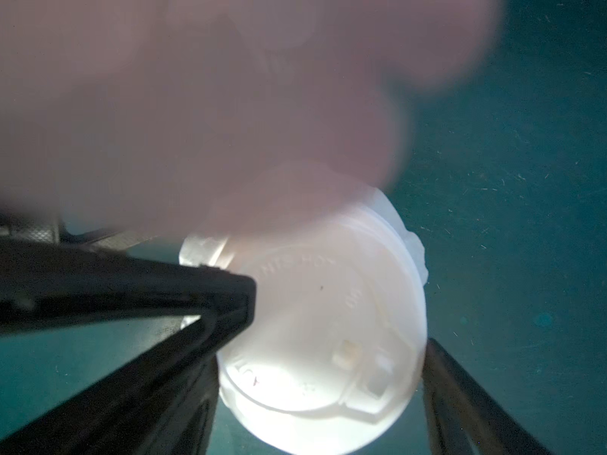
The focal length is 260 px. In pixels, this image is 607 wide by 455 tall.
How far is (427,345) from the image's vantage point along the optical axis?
0.294 ft

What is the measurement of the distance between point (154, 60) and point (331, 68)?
7.43 inches

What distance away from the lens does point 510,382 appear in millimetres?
284

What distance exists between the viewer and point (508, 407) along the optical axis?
28.7 centimetres

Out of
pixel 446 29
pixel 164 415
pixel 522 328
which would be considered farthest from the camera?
pixel 522 328

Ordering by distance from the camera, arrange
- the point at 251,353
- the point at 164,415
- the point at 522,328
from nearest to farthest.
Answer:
the point at 164,415
the point at 251,353
the point at 522,328

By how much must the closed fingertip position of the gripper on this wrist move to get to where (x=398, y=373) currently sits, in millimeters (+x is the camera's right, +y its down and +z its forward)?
(28, -2, -10)

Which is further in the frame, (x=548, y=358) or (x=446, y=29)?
(x=548, y=358)

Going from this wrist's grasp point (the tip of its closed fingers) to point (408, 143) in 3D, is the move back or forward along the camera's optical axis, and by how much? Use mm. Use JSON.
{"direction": "forward", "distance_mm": 169}

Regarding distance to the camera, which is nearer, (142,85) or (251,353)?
(251,353)

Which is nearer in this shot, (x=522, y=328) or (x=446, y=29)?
(x=446, y=29)

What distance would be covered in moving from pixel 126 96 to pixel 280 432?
0.325m

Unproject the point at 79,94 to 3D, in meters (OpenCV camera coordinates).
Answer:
(-0.239, -0.133, 0.278)

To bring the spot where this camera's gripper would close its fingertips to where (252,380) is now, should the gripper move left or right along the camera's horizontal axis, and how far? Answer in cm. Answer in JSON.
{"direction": "left", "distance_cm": 2.2}

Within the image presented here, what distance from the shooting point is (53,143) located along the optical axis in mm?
284

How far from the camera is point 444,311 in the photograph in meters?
0.279

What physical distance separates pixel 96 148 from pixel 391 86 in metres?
0.324

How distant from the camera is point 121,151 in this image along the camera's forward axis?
281 millimetres

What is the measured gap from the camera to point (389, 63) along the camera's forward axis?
0.260 meters

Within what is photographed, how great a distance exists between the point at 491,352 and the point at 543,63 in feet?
0.969

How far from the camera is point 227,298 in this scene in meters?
0.070

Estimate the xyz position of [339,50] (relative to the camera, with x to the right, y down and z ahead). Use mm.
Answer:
(38, -174, 261)

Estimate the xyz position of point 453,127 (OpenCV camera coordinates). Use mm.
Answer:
(161, -100, 262)

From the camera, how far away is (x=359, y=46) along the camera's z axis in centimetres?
26.0

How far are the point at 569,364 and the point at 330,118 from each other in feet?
1.215

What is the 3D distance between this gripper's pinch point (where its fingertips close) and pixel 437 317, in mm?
238
